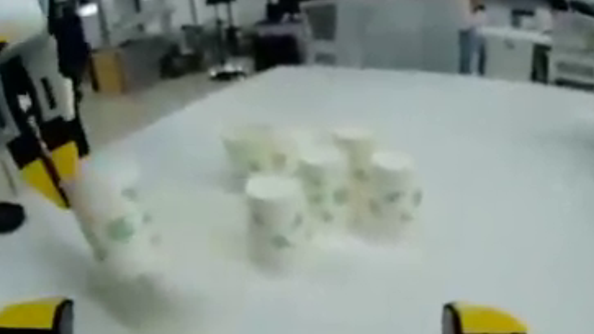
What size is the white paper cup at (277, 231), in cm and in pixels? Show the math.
Real size ≈ 9.1 cm
Endpoints: (275, 176), (280, 271)
Size in the image = √((280 - 275)² + (271 - 176)²) = 95 px
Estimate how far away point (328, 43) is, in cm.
210.9
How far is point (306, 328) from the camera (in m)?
0.252
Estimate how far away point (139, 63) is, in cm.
481.9
